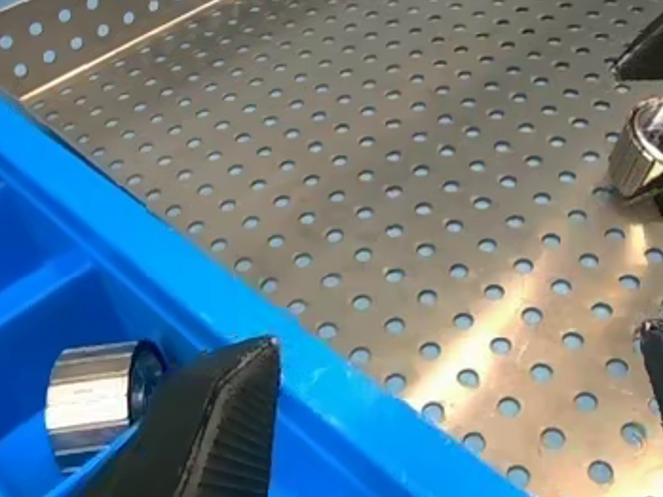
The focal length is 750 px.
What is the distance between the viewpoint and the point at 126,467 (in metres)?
0.073

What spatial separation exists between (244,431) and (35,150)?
16.5 centimetres

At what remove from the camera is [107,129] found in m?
0.339

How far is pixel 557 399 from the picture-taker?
0.205 m

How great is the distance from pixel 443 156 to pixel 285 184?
0.061 metres

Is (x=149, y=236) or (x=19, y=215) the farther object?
(x=19, y=215)

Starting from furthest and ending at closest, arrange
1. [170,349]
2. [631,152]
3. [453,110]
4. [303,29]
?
[303,29]
[453,110]
[631,152]
[170,349]

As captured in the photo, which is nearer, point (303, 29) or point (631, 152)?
point (631, 152)

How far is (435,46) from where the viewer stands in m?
0.342

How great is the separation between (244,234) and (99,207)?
0.259ft

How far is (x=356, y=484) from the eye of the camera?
5.85 inches

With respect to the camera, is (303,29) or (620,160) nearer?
(620,160)

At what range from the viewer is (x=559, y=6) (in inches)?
13.85

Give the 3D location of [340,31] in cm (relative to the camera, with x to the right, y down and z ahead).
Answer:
(0.5, -10.5, 36.3)

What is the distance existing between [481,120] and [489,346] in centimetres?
11.2

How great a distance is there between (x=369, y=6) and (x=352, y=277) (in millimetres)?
182

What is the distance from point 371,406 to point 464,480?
0.076 ft

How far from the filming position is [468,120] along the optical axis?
0.300m

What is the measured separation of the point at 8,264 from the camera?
0.853ft

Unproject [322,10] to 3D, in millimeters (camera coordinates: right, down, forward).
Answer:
(-5, -121, 381)

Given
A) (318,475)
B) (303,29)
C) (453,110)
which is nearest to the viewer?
(318,475)

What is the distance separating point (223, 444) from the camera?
8.0 cm

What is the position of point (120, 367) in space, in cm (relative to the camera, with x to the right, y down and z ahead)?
(-5.1, 2.9, 18.8)
